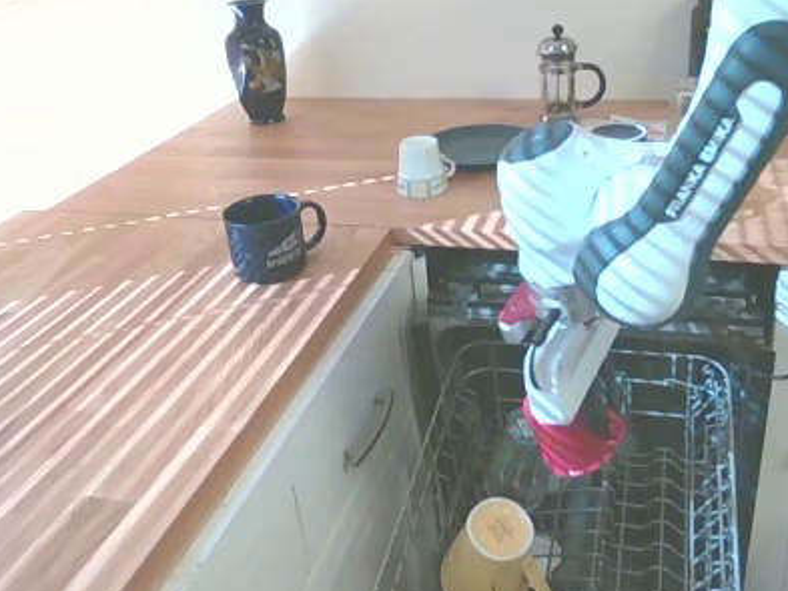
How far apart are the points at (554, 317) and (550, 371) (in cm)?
5.1
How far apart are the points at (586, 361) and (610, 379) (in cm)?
8.4
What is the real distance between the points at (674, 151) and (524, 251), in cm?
20.1
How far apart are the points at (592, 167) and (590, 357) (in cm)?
20.6
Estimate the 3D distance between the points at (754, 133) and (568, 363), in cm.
29.8
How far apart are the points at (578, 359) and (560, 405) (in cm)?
4.9
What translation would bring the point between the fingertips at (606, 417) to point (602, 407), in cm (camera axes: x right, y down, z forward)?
-1.0, -1.8, -2.8
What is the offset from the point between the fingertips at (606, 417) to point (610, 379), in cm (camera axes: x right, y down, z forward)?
-0.1, -4.7, -2.6
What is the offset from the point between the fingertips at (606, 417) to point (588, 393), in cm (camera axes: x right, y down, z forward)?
-2.6, -3.5, -3.6
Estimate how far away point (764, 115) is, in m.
0.53
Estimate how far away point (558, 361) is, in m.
0.72
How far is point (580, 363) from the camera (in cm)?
75.3
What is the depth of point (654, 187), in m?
0.57
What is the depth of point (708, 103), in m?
0.54
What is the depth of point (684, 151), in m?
0.55
